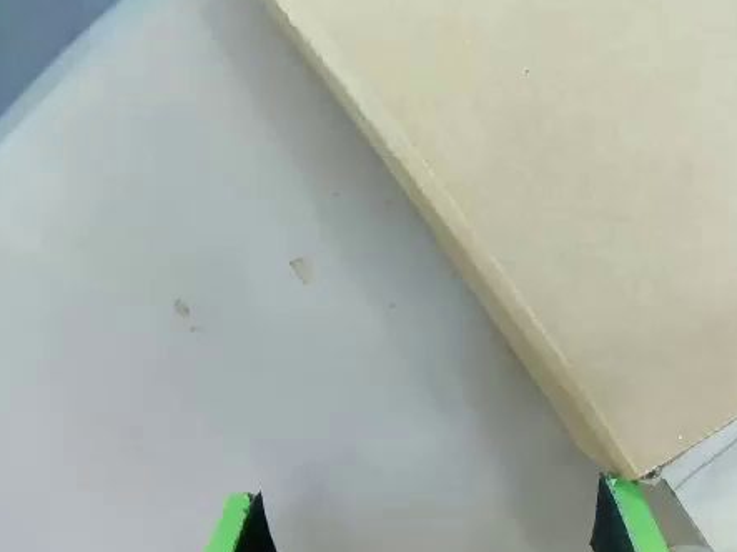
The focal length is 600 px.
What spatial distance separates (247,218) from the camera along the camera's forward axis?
0.884ft

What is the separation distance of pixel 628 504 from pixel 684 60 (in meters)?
0.101

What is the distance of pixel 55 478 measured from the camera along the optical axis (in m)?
0.268

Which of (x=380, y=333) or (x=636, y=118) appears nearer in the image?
(x=636, y=118)

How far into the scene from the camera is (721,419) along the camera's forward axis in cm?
11.3

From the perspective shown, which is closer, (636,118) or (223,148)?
(636,118)

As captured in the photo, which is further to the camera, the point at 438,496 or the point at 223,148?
the point at 223,148

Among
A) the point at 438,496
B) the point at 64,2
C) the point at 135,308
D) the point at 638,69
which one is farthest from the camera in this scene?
the point at 64,2

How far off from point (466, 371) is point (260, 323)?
3.57 inches

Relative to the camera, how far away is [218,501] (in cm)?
24.8

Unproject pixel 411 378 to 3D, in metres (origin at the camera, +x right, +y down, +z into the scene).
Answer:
(0.017, 0.041, 0.240)

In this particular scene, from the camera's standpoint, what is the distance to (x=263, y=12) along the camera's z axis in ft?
0.956

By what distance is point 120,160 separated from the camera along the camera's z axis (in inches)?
11.52

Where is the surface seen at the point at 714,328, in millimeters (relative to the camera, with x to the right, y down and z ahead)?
(74, 10, 115)

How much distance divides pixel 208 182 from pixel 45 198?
105 millimetres

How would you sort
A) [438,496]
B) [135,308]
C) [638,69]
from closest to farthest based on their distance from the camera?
1. [638,69]
2. [438,496]
3. [135,308]

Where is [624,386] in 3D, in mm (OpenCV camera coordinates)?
(56, 24, 123)

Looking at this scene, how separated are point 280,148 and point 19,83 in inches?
61.70

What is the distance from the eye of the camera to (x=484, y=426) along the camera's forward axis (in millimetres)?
231

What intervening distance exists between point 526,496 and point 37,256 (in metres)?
0.272

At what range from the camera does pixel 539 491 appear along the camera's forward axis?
22.1 centimetres

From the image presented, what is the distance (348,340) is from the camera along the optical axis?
0.817 ft

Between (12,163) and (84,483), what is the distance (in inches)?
7.49
